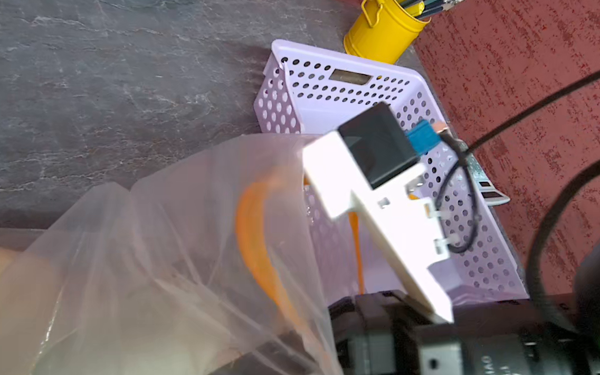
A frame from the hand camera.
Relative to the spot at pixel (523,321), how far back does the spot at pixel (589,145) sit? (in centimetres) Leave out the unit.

39.6

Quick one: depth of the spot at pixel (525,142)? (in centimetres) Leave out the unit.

62.0

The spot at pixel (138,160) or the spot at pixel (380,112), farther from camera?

spot at pixel (138,160)

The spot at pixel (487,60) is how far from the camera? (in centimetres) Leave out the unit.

67.6

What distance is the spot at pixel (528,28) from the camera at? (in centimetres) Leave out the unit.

60.9

